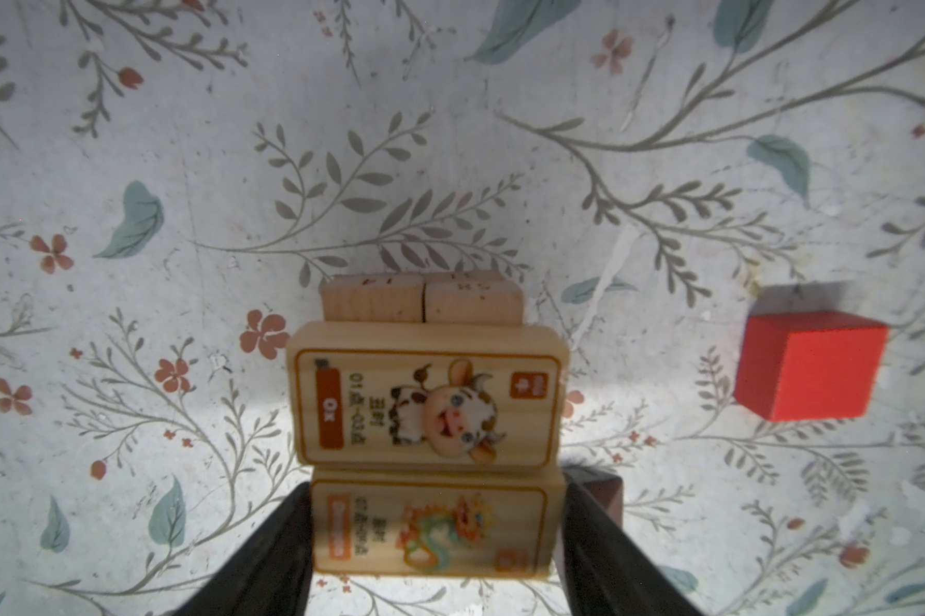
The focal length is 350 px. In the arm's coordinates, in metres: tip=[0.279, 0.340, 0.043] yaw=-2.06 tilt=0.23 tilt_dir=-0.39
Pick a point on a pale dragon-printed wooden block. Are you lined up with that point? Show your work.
Pale dragon-printed wooden block: pixel (429, 530)
Going straight down, the gripper lands at: (436, 502)
Offset right in the image: about -0.001 m
Offset up in the image: about 0.003 m
Image right, in the arm's axes = (cos(yaw), sin(yaw)) = (cos(-2.06), sin(-2.06)) = (-0.470, -0.883)
Image up, in the arm's axes = (-sin(yaw), cos(yaw)) = (0.883, -0.470)
Move = offset right * image right + offset up * image up = -0.001 * (-0.470, -0.883) + 0.003 * (0.883, -0.470) = (0.003, -0.001) m
Goal = tip + move = (0.279, 0.340) + (0.003, -0.001) = (0.282, 0.339) m
Distance to move = sqrt(0.003^2 + (-0.001)^2) = 0.003 m
Lined up (within 0.02 m)? 0.003 < 0.02, so yes
